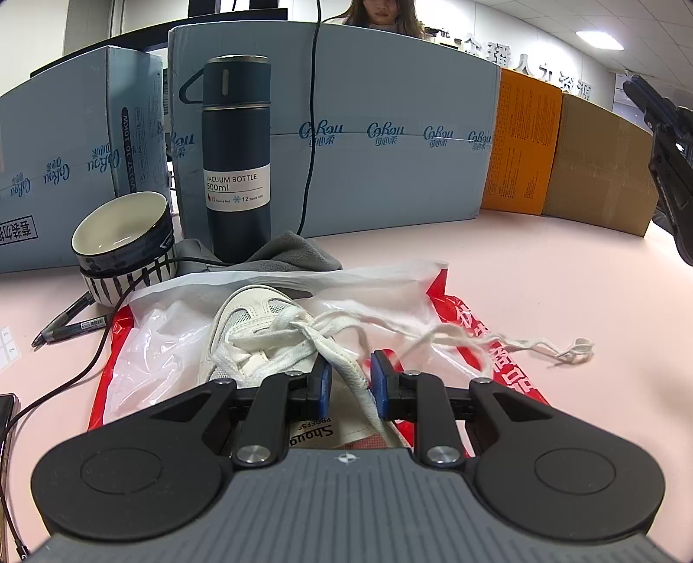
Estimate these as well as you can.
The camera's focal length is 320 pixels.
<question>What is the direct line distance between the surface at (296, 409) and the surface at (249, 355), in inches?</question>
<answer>2.6 inches.</answer>
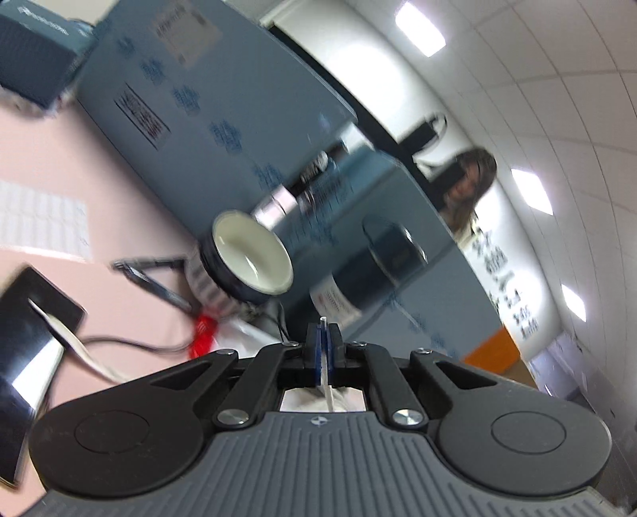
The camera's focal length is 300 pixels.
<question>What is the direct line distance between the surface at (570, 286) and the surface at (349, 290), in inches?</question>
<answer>204.9 inches.</answer>
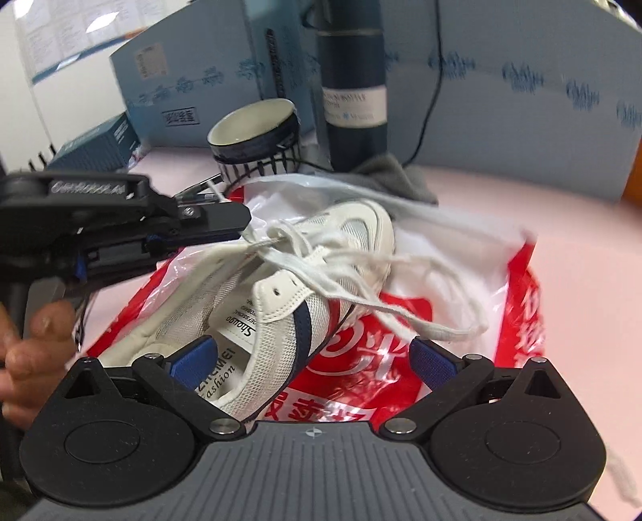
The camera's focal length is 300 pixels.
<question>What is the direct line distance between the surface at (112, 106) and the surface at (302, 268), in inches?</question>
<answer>89.2 inches.</answer>
